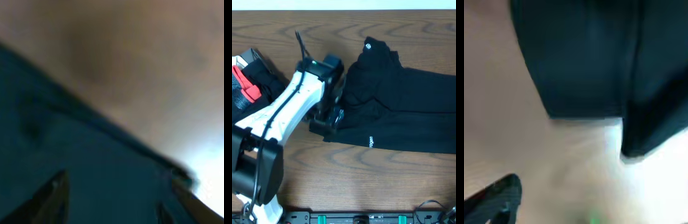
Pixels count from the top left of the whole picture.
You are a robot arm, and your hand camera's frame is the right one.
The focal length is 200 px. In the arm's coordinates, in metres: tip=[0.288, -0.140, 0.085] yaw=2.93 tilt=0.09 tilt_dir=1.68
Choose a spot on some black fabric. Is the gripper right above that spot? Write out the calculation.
Black fabric: pixel (593, 56)
Where the gripper would land: (602, 94)
Gap right in the image ≈ -0.007 m
Gap up in the image ≈ 0.034 m
Image right, in the arm's axes = (cos(yaw), sin(yaw)) = (cos(2.93), sin(2.93)) = (-0.978, 0.210)
Image up, in the arm's axes = (-sin(yaw), cos(yaw)) = (-0.210, -0.978)
Move = gap right × image right + gap up × image up = -0.007 × (-0.978, 0.210) + 0.034 × (-0.210, -0.978) = (0.000, -0.035) m
New position = tip + move = (0.288, -0.140) + (0.000, -0.035) = (0.288, -0.175) m
Length of the move = √(0.000² + (-0.035)²) = 0.035 m
Lined up (within 0.02 m)? 0.035 ≥ 0.02, so no
